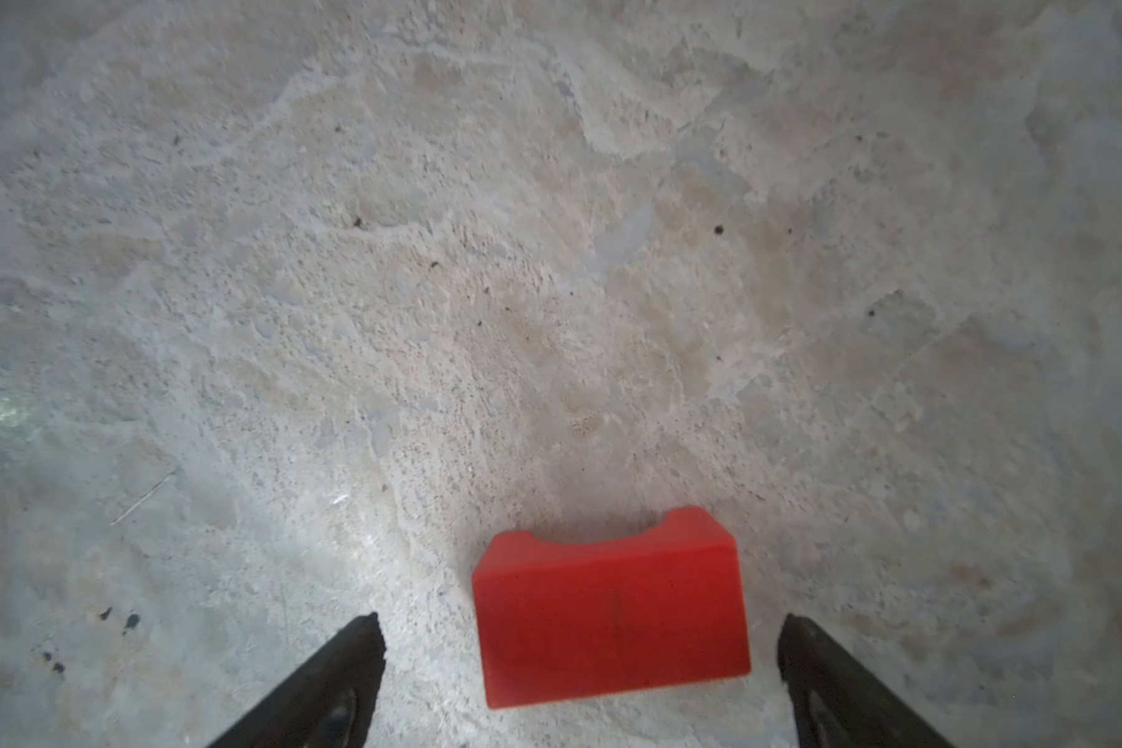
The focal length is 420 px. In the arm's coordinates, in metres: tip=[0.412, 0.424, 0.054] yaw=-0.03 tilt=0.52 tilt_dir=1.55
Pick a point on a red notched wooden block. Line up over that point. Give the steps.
Red notched wooden block: pixel (613, 616)
Spot straight below the gripper: (571, 642)
Offset right in the image ≈ 0.009 m
Offset up in the image ≈ 0.005 m
Image right, in the arm's axes = (cos(yaw), sin(yaw)) = (cos(-0.03), sin(-0.03)) = (1.000, -0.030)
Image up, in the arm's axes = (-sin(yaw), cos(yaw)) = (0.030, 1.000)
Move = offset right × image right + offset up × image up = 0.009 × (1.000, -0.030) + 0.005 × (0.030, 1.000) = (0.009, 0.005) m
New position = tip + move = (0.412, 0.424) + (0.009, 0.005) = (0.421, 0.429) m
Length of the move = √(0.009² + 0.005²) = 0.010 m
Lined up to begin with (within 0.02 m)? 0.010 < 0.02, so yes
